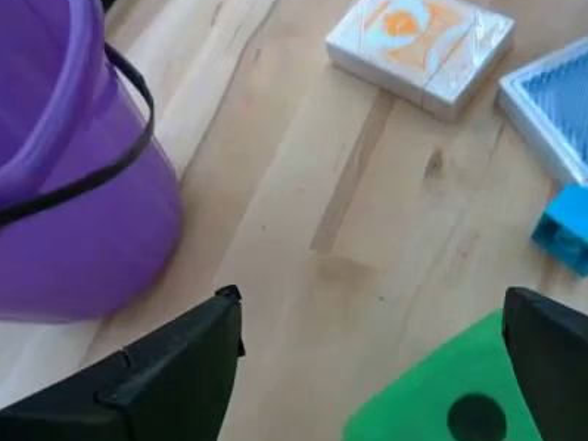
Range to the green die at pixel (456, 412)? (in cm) 13.8
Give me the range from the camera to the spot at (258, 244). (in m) 0.266
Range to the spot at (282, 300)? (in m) 0.249
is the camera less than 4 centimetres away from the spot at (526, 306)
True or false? False.
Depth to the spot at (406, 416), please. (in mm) 142
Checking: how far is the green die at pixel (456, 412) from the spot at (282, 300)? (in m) 0.125
